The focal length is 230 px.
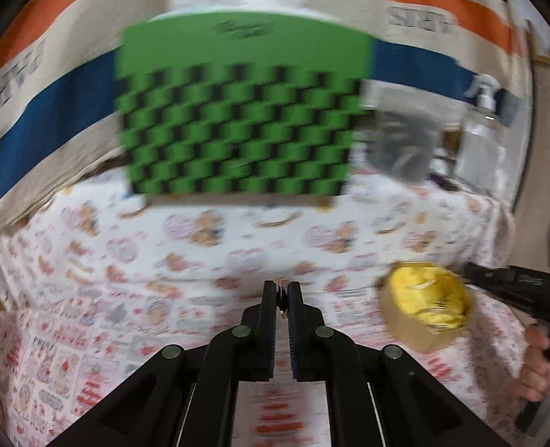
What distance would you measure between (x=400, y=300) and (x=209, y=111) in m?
0.25

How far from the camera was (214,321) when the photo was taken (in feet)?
0.70

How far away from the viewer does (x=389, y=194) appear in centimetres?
20.7

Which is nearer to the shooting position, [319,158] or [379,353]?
[379,353]

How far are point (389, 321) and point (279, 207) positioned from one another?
177 millimetres

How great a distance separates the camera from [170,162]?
0.14 meters

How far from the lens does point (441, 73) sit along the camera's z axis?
194 mm

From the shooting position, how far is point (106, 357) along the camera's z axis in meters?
0.15

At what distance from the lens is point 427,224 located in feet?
0.77

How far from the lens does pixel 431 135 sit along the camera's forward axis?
195 millimetres

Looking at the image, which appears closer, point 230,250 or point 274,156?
point 274,156

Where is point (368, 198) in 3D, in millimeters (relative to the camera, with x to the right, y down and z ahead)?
(91, -25, 205)

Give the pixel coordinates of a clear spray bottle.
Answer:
(480, 130)

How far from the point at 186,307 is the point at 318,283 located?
0.509 ft

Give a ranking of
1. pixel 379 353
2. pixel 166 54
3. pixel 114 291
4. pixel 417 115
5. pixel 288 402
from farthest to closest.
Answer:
pixel 114 291 → pixel 417 115 → pixel 288 402 → pixel 166 54 → pixel 379 353

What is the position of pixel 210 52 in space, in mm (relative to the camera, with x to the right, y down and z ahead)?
(-40, -105, 105)

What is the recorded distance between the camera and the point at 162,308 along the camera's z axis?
8.64 inches

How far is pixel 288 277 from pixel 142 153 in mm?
186
